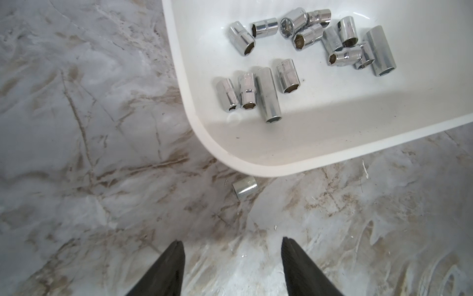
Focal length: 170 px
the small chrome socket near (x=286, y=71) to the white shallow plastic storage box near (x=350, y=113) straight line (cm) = 8.1
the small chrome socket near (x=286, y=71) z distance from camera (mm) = 160
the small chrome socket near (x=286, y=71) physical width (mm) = 17
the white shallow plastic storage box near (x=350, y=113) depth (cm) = 17.4
